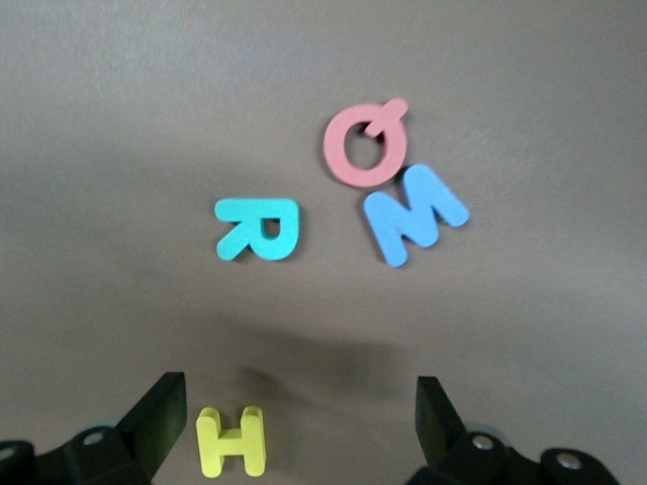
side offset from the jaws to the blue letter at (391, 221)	0.037m right
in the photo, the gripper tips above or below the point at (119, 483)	above
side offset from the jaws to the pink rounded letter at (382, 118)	0.032m right
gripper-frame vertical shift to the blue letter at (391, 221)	0.073m up
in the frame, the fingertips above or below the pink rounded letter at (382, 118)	below
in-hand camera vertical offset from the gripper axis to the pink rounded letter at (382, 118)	0.113m up
